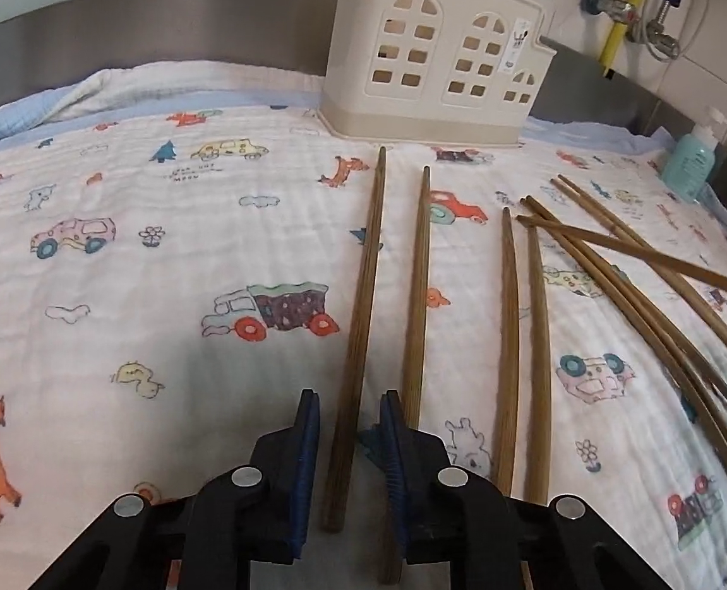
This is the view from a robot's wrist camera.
Along the viewing direction, how far away is the spot at column 568, row 382?
Options: 15.6cm | 10.1cm
Answer: 15.6cm
How much more remote from the camera is the cream utensil holder located at column 435, row 73 than the printed cloth located at column 94, row 275?
Options: 10.4cm | 109.1cm | 49.9cm | 22.8cm
Answer: 10.4cm
What's the camera's distance to the spot at column 617, row 363?
Options: 8.5cm | 17.0cm
Answer: 17.0cm
So how far away from us is the spot at column 218, row 130 in this picture?
Options: 25.0cm | 12.9cm
Answer: 25.0cm
ok so the spot at column 328, row 151 and the spot at column 554, row 23, which one is further away from the camera in this shot
Options: the spot at column 554, row 23 | the spot at column 328, row 151
Answer: the spot at column 554, row 23
What depth does the camera see the spot at column 328, row 377 at?
Options: 6.4cm | 13.7cm | 2.9cm
Answer: 13.7cm
How far away does the spot at column 391, row 112 sit from the point where this was shot?
Options: 47.7cm | 14.8cm | 26.6cm
Answer: 26.6cm
How much is the distance from the cream utensil holder located at column 435, row 73 to the printed cloth located at column 94, row 275?
Options: 12.6cm | 25.4cm
Answer: 25.4cm
